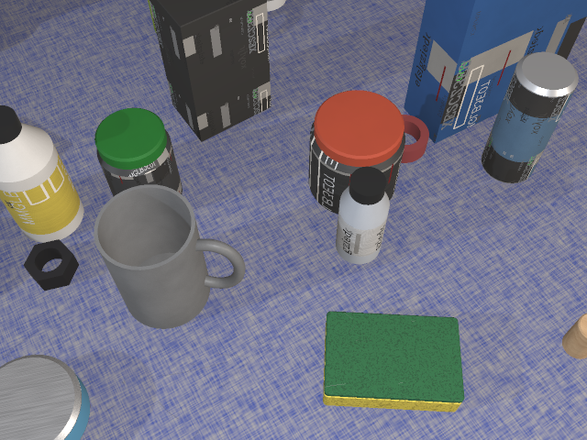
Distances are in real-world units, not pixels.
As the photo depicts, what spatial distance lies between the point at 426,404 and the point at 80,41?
56.2 cm

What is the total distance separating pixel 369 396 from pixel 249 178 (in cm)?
25.8

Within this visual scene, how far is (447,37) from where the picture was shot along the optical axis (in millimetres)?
597

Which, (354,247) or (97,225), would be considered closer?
(97,225)

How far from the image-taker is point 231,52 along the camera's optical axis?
62.7 cm

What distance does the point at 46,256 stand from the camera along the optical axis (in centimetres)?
61.6

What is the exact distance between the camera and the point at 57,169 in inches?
22.83

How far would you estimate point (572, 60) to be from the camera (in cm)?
76.4

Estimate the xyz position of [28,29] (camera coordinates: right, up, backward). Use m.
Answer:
(-0.315, 0.226, -0.791)

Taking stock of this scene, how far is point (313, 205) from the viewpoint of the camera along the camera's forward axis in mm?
657

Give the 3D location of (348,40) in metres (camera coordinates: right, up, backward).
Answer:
(0.064, 0.210, -0.781)

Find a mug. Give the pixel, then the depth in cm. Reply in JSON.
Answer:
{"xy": [151, 239], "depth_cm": 59.9}

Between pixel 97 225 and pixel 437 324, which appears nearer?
pixel 97 225

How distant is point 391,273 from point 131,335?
0.789 feet

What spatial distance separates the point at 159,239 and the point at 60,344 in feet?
0.405

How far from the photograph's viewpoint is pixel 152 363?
1.871 feet

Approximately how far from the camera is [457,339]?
54.8 cm

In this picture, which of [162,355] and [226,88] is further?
[226,88]
